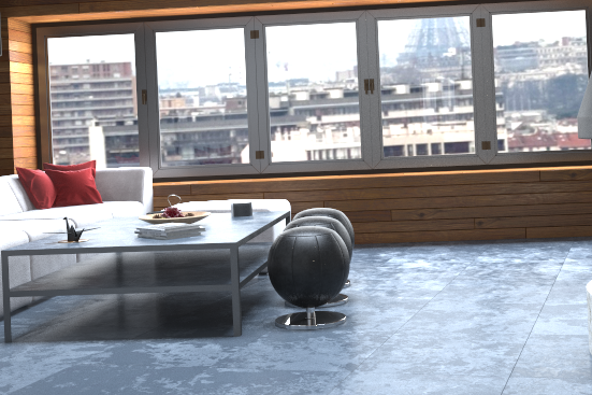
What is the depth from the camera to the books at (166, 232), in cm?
479.9
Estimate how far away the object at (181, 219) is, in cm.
528.3
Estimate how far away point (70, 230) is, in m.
4.654
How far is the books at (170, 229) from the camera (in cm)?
475.6
